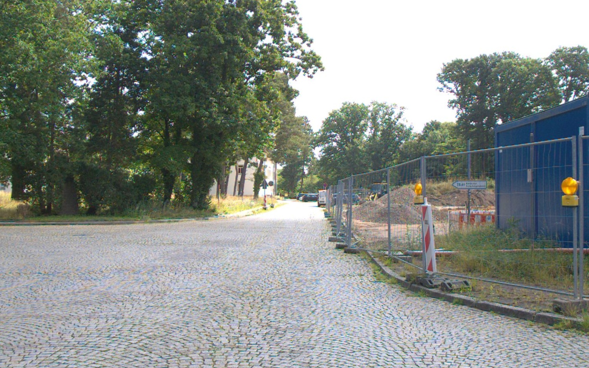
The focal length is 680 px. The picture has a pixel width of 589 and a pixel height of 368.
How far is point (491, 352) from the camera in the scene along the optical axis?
6.78m

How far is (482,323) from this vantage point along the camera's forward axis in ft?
27.6

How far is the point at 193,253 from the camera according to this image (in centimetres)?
1734

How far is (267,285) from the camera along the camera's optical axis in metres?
11.7

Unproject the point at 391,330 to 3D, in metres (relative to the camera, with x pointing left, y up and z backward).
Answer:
(-1.12, -1.61, -7.89)

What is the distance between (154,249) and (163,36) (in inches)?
960

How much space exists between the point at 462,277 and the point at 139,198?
3422cm

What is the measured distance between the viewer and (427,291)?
10.6 metres

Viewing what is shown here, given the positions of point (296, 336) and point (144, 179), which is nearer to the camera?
point (296, 336)

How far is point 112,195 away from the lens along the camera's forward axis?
41796mm

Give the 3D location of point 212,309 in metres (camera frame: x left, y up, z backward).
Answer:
(1.11, -1.62, -9.18)

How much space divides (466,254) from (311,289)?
13.1 ft

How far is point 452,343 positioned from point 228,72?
1630 inches

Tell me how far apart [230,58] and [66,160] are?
11.6 meters

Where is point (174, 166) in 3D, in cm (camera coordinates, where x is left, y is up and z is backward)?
(754, 104, -4277)

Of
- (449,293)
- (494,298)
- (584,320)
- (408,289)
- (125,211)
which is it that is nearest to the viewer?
(584,320)

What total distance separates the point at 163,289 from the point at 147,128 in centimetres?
4118

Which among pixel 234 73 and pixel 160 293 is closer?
pixel 160 293

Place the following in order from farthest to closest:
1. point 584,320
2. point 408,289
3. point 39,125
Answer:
point 39,125 → point 408,289 → point 584,320

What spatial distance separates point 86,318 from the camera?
329 inches

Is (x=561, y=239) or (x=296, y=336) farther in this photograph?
(x=561, y=239)

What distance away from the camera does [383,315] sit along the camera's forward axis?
29.2ft

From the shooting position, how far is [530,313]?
8455 millimetres
